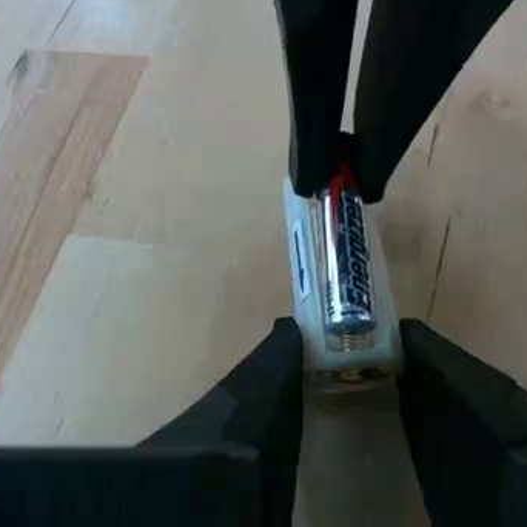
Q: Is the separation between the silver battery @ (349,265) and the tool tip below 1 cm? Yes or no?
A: No.
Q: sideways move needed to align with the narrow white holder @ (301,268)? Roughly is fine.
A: I'd say 1 cm to the left.
